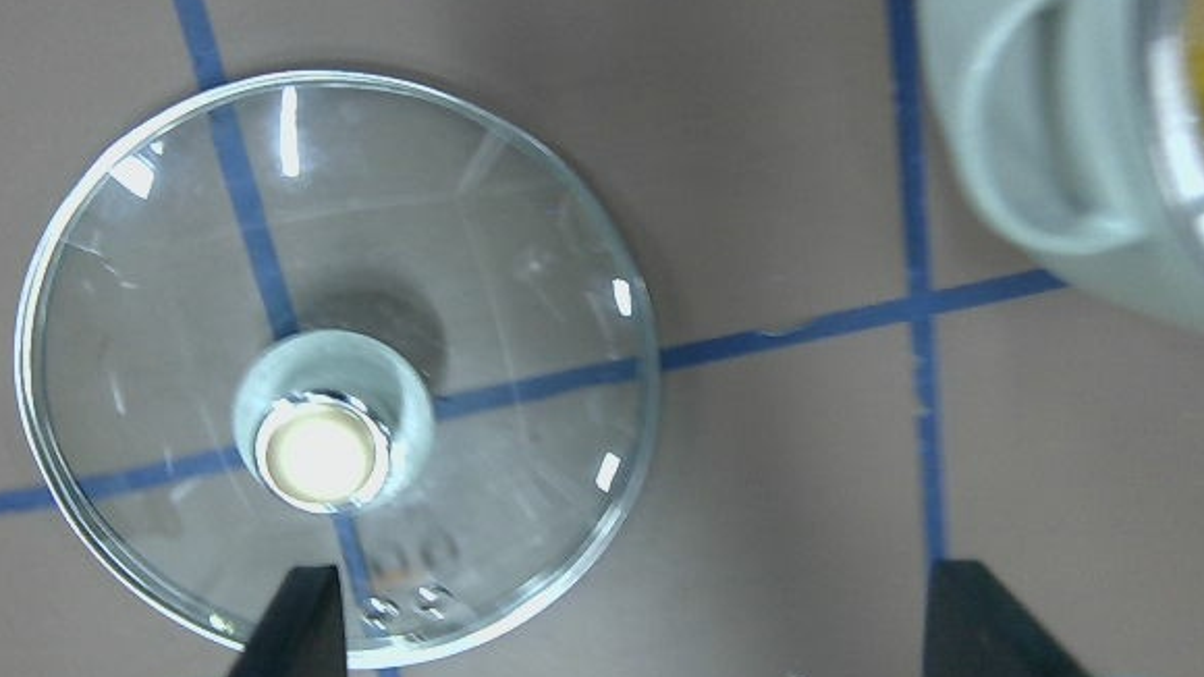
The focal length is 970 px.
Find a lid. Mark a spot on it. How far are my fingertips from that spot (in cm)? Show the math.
Where the fingertips would meet: at (632, 587), depth ≈ 15.9 cm
Lid: at (335, 325), depth ≈ 36.1 cm
Forward = object depth − fingertip depth = 36.1 − 15.9 = 20.2 cm
Right of the fingertips ≈ -9.6 cm
Down from the fingertips ≈ -4.9 cm
Distance = √(forward² + right² + down²) = √(20.2² + (-9.6)² + (-4.9)²) = 22.9 cm
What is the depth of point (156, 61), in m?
0.326
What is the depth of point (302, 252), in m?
0.351
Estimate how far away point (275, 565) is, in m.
0.391
